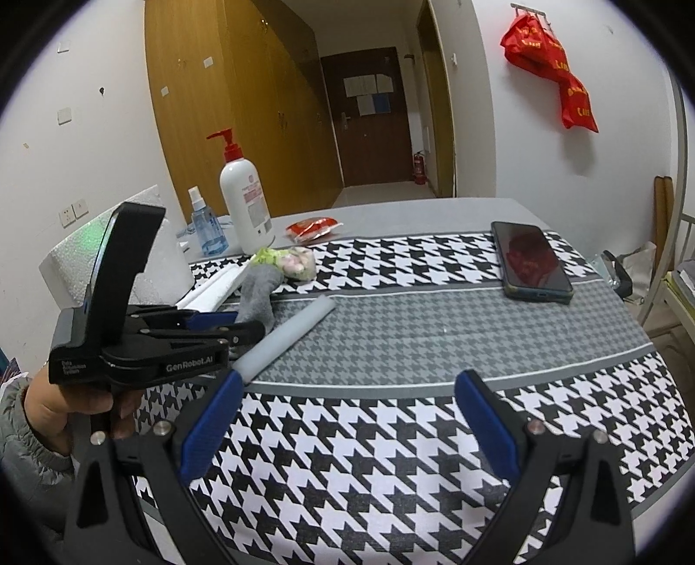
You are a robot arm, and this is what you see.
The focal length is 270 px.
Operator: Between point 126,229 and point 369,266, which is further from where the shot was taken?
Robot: Point 369,266, I'd say.
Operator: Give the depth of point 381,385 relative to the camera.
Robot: It's 17 cm away.
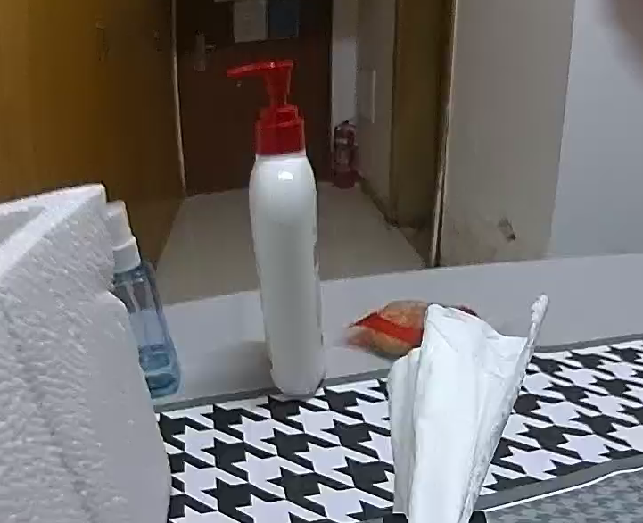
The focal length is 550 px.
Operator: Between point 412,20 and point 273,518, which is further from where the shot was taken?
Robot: Point 412,20, I'd say.
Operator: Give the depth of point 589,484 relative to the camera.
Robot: It's 24 cm away.
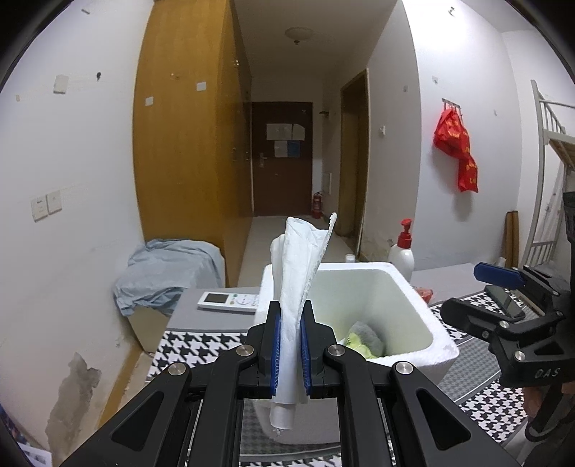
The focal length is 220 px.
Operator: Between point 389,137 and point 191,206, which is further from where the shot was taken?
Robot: Point 389,137, I'd say.
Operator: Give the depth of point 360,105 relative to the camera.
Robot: It's 206 cm away.
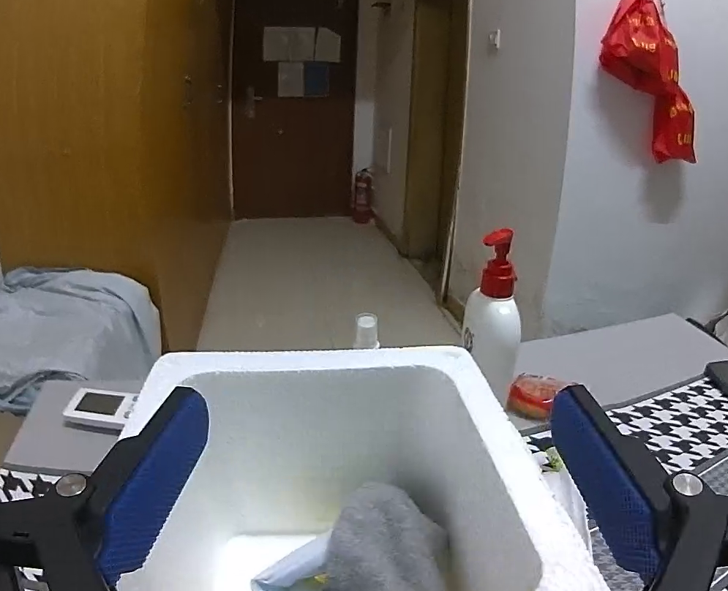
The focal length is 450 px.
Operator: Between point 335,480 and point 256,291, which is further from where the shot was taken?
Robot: Point 256,291, I'd say.
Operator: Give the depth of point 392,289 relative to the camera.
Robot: It's 255 cm away.
